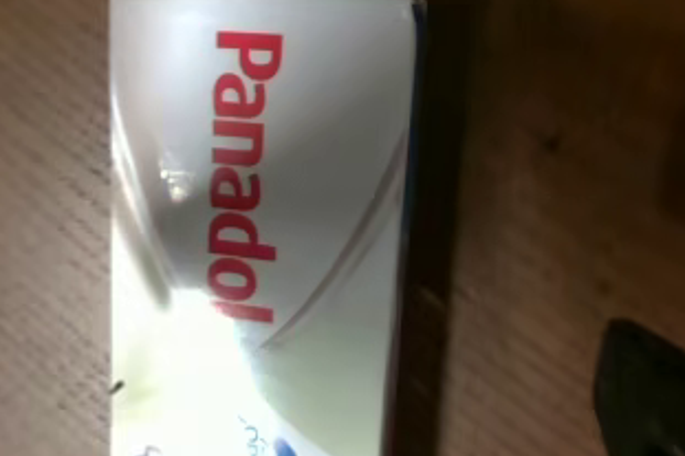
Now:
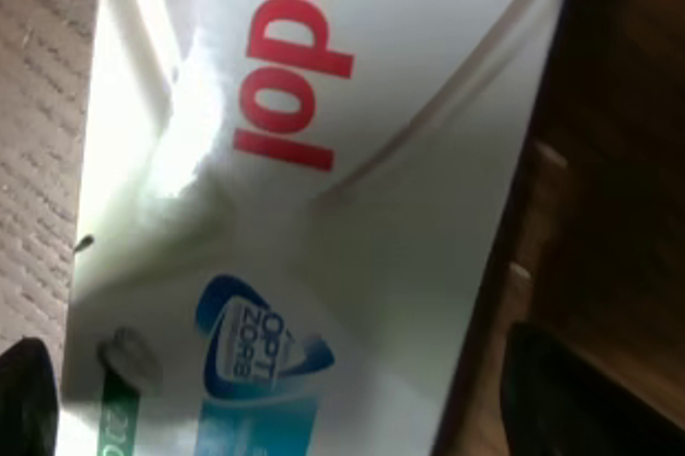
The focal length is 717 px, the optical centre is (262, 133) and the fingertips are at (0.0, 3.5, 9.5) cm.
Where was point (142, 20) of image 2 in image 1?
[140, 233]
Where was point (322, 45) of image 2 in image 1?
[255, 241]
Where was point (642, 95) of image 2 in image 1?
[487, 258]
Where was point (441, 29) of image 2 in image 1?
[325, 229]
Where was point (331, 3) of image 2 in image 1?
[256, 214]
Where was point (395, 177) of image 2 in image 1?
[313, 325]
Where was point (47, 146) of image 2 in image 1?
[76, 291]
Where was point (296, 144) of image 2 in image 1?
[247, 307]
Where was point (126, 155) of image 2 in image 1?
[139, 323]
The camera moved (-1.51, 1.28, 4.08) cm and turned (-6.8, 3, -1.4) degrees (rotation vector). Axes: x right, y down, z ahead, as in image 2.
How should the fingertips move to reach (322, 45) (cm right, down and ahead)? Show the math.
Match in image 1: (255, 241)
Lens distortion: small
Corrected for the turn = (255, 241) rotated by (6.8, -3, 1.4) degrees = (216, 155)
Disparity in y = 155 - 45 = 110 px
Pixels from centre = 155 - 133 = 22 px
Depth = (focal length × move down - pixels from centre × move ahead) / disparity = (717 × 1.28 - 22 × 4.08) / 110 = (917.76 - 89.76) / 110 = 828 / 110 = 7.5 cm
Right of the camera = (x - centre x) × depth / focal length = (322 - 262) × 7.5 / 717 = 0.6 cm
Down from the camera = (y - centre y) × depth / focal length = (45 - 133) × 7.5 / 717 = -0.9 cm
Offset = (right, down, depth) - fingertips = (0.6, -0.9, 7.5) - (0.0, 3.5, 9.5) = (0.6, -4.4, -2.0) cm
Would closing now pinch that exact spot? no
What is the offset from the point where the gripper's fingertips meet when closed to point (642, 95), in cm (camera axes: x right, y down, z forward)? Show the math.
Match in image 1: (487, 258)
Lens distortion: small
Corrected for the turn = (487, 258) rotated by (6.8, -3, 1.4) degrees = (442, 175)
Disparity in x = 442 - 642 = -200 px
Pixels from centre = 442 - 262 = 180 px
Depth = (focal length × move right - pixels from centre × move ahead) / disparity = (717 × (-1.51) - 180 × 4.08) / (-200) = (-1082.67 - 734.4) / (-200) = -1817.07 / (-200) = 9.1 cm
Right of the camera = (x - centre x) × depth / focal length = (642 - 262) × 9.1 / 717 = 4.8 cm
Down from the camera = (y - centre y) × depth / focal length = (95 - 133) × 9.1 / 717 = -0.5 cm
Offset = (right, down, depth) - fingertips = (4.8, -0.5, 9.1) - (0.0, 3.5, 9.5) = (4.8, -4.0, -0.4) cm
Would closing now pinch that exact spot? no
